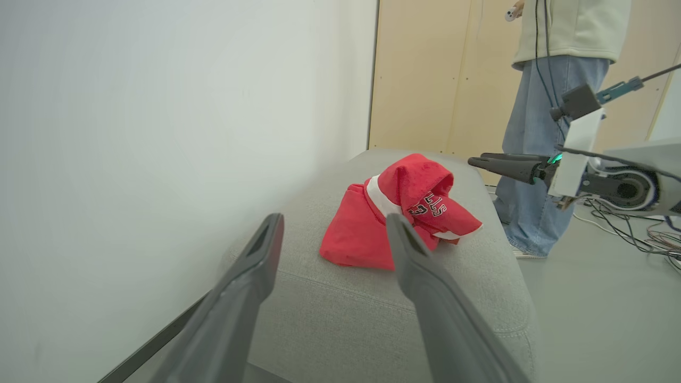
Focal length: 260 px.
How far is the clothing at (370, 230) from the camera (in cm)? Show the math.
Physical size ≈ 23.6 cm
Opposite edges: (321, 256), (451, 190)
Size in pixels = sqrt((451 - 321)^2 + (256 - 190)^2) = 146 px
Depth = focal length * physical size / size in pixels = 260 * 23.6 / 146 = 42.0 cm
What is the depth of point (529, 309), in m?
0.390
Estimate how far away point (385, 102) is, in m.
1.934
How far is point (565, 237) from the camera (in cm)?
127.8
